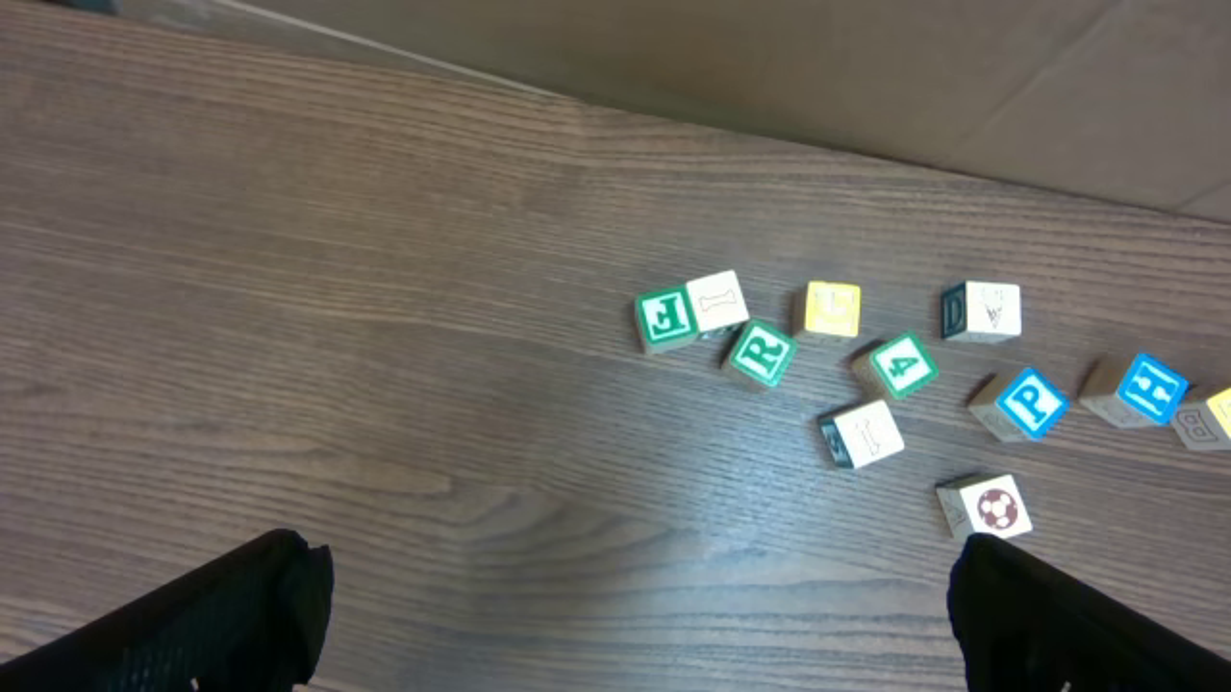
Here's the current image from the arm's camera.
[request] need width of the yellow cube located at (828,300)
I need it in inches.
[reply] 1.4 in
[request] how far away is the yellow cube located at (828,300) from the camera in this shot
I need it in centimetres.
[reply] 35.6 cm
